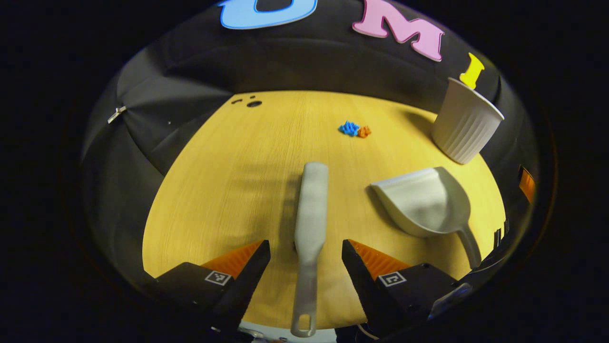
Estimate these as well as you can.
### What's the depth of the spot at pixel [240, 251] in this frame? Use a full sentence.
The estimated depth of the spot at pixel [240, 251] from the camera is 11.0 centimeters.

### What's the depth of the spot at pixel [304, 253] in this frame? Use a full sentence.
The estimated depth of the spot at pixel [304, 253] from the camera is 12.5 centimeters.

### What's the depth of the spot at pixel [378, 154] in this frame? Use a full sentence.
The estimated depth of the spot at pixel [378, 154] from the camera is 29.9 centimeters.

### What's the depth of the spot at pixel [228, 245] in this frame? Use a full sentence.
The estimated depth of the spot at pixel [228, 245] from the camera is 17.8 centimeters.

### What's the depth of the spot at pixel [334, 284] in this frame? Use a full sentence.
The estimated depth of the spot at pixel [334, 284] from the camera is 14.9 centimeters.

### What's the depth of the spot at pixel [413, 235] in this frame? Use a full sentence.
The estimated depth of the spot at pixel [413, 235] from the camera is 18.1 centimeters.

